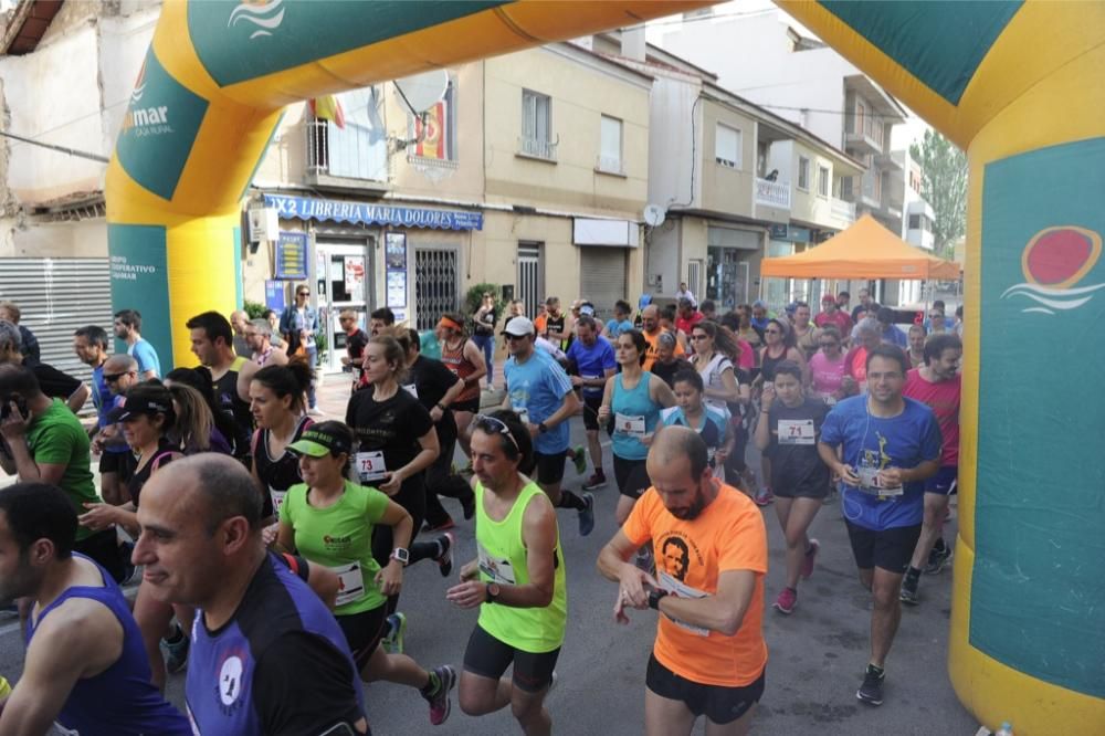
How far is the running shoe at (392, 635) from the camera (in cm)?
407.0
